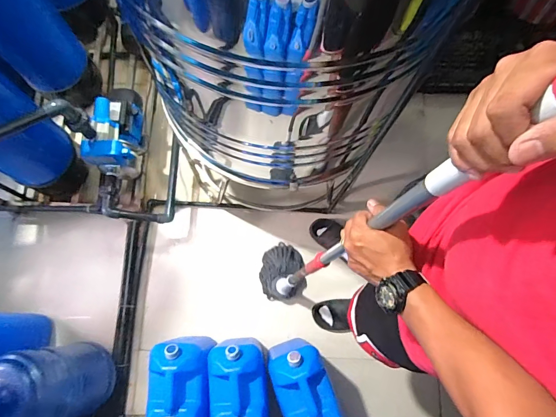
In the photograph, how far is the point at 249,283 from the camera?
1460mm

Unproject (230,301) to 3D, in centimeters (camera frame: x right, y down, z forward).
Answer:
(-20.7, 40.6, 145.6)

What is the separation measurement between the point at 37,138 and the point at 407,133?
152.0 cm

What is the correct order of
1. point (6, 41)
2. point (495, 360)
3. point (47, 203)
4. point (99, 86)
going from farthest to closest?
point (99, 86) > point (47, 203) > point (6, 41) > point (495, 360)

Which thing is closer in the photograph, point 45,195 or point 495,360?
point 495,360

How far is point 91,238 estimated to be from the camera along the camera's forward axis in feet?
4.721

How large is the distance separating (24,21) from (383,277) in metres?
1.408

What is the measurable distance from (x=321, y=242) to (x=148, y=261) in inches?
28.61

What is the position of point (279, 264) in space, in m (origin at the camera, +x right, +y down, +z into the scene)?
(0.003, 0.226, 1.348)

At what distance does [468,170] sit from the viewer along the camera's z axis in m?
0.302

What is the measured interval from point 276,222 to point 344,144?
57.9 centimetres

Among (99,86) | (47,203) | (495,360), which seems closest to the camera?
(495,360)

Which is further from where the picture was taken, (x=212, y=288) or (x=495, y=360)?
(x=212, y=288)

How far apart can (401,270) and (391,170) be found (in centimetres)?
130.3

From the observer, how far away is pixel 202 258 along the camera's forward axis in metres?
1.517

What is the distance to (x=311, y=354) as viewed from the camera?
0.975 m

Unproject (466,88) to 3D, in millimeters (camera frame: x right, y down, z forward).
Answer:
(839, -523, 1664)

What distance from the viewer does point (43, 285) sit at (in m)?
1.379

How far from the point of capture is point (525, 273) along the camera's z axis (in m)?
0.331

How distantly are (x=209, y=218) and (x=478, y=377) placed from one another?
125.4 centimetres

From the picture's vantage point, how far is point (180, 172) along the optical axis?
5.130 ft

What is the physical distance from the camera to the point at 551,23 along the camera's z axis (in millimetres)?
1564

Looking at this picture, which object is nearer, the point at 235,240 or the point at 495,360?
the point at 495,360
